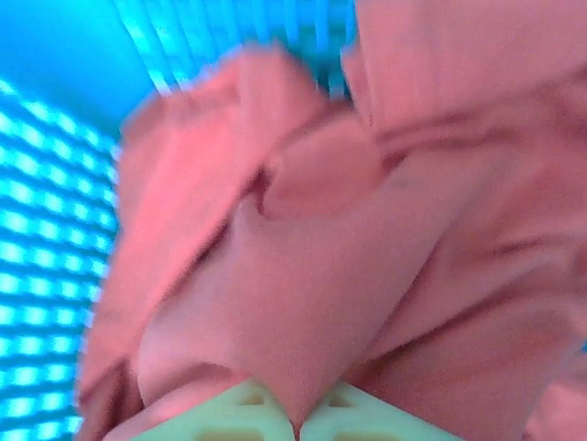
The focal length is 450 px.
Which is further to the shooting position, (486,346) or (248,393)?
(486,346)

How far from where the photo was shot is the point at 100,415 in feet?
0.552

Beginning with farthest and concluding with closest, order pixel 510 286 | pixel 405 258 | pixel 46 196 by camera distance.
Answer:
pixel 46 196 > pixel 510 286 > pixel 405 258

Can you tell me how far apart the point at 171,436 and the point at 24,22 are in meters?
0.137

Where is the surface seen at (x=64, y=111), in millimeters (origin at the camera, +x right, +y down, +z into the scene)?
(-87, -41, 172)

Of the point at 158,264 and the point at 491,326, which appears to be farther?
the point at 158,264

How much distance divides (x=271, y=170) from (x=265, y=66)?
0.118 feet

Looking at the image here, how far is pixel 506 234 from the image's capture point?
5.27 inches

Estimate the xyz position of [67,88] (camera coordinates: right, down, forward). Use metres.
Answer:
(-0.082, -0.048, 0.165)

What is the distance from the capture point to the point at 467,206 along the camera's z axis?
0.128 metres

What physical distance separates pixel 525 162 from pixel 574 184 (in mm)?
17

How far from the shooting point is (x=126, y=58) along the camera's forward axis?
0.546 ft

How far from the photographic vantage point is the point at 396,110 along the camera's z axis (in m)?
0.138

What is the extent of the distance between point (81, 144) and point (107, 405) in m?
0.102

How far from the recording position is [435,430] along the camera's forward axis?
0.069 meters

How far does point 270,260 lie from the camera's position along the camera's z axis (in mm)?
103

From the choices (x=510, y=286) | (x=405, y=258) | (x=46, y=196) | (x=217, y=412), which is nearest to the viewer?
(x=217, y=412)

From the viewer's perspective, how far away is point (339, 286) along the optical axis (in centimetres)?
9.7

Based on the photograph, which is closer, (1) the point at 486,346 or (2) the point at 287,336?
(2) the point at 287,336

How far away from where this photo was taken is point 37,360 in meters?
0.161

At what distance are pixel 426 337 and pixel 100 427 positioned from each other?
127 mm

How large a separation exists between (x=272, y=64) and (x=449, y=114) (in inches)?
2.36

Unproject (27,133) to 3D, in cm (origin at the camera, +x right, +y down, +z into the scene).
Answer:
(-9.3, -3.0, 15.8)
